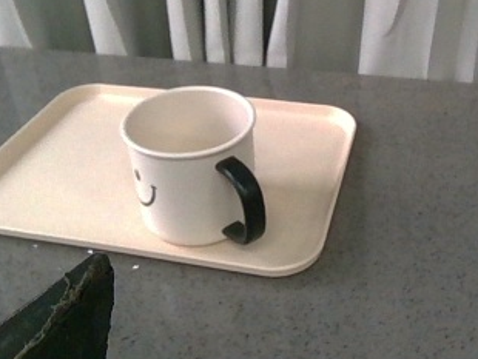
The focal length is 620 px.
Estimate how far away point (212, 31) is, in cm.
68.5
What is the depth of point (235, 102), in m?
0.455
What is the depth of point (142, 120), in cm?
45.3
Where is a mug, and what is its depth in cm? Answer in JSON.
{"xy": [188, 136], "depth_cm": 47.9}
